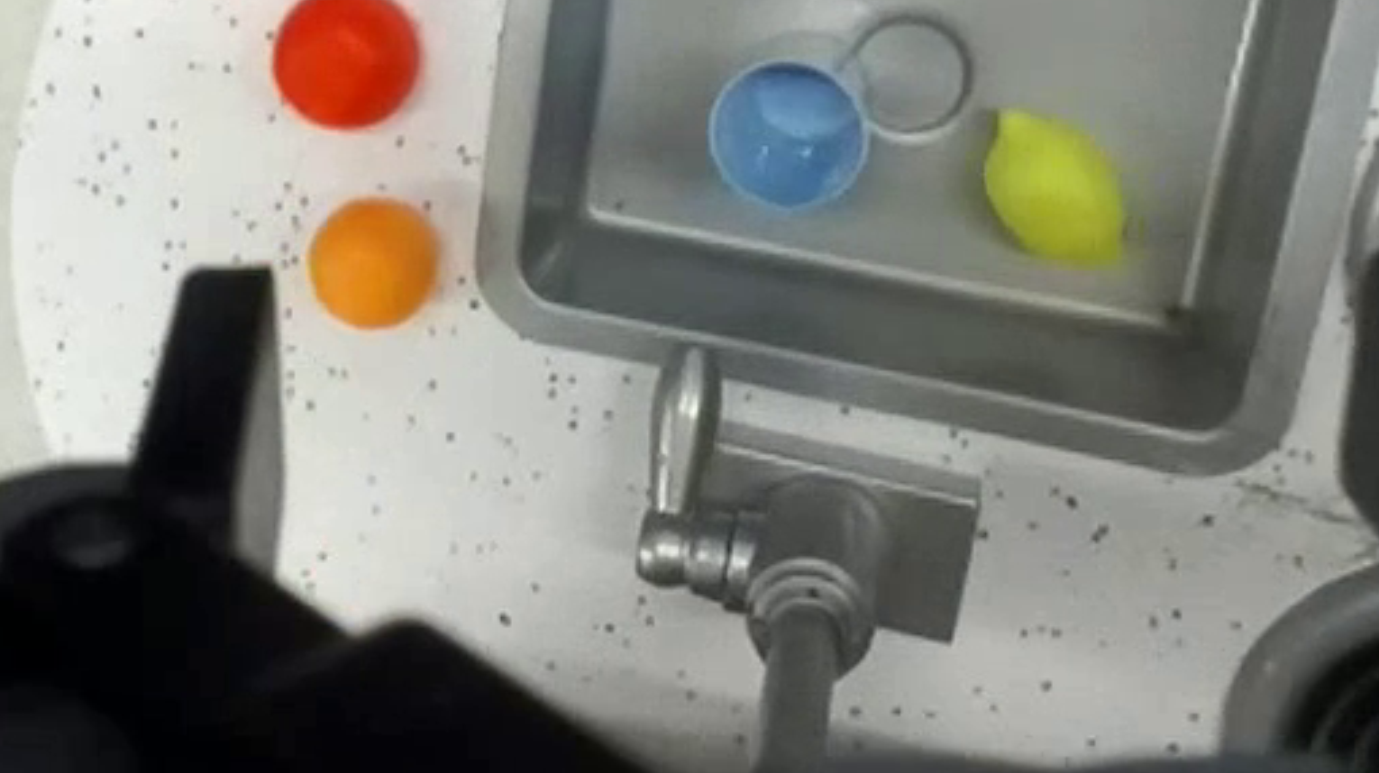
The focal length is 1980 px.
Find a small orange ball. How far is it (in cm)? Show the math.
Pixel: (371, 263)
Edge pixels: (306, 262), (442, 262)
Span in pixels = 442 − 306 = 136 px
Actual span ≈ 4.3 cm
Distance from the camera = focal length × actual span / span in pixels = 1980 × 4.3 / 136 = 62.6 cm
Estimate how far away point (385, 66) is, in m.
0.62
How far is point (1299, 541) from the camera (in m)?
0.62
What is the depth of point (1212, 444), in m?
0.62
